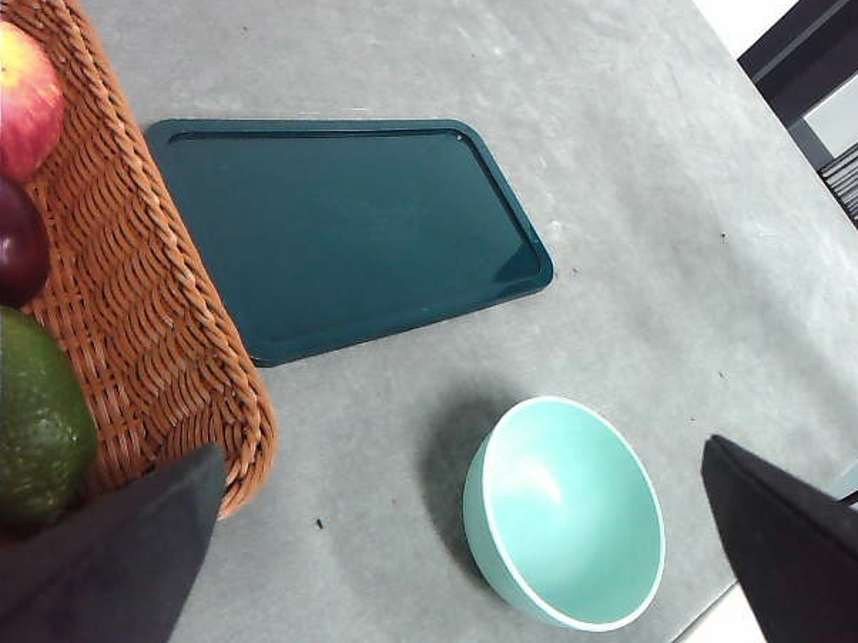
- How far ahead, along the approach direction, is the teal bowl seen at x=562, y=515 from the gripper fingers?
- about 211 millimetres
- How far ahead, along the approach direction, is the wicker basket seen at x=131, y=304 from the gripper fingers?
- about 173 millimetres
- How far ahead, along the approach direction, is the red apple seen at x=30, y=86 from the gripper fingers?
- about 182 millimetres
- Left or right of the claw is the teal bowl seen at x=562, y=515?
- right
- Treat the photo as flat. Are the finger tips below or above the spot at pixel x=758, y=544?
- above
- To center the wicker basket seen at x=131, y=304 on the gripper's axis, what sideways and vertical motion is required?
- left by 154 millimetres, then down by 35 millimetres
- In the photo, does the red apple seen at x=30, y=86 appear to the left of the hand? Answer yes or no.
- yes
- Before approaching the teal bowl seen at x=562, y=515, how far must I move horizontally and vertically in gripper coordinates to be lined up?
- right by 55 millimetres, then down by 183 millimetres
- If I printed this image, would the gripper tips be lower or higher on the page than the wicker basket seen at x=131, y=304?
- lower
